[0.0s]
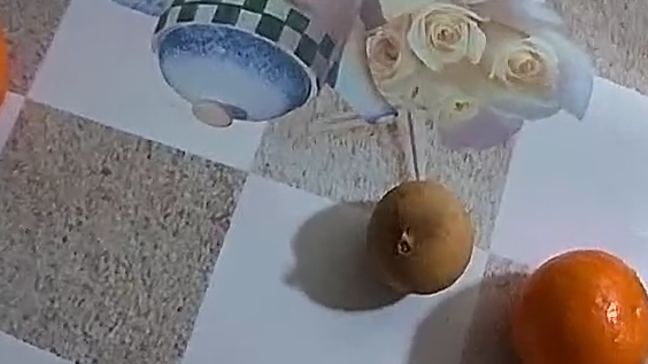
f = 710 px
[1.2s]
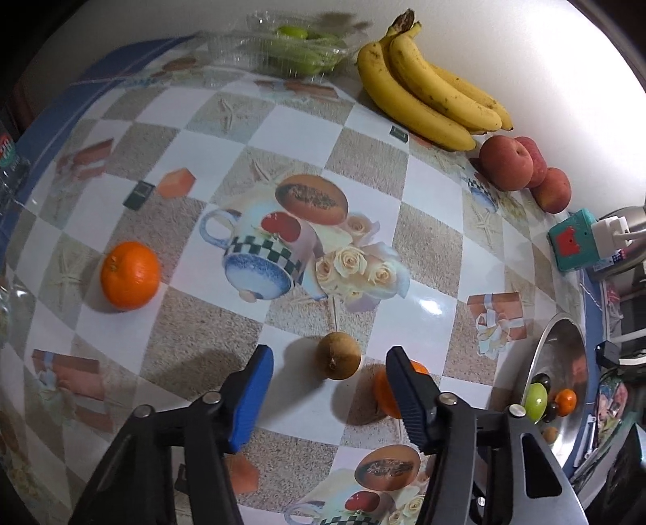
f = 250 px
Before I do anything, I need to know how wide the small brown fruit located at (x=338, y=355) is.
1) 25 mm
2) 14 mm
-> 1
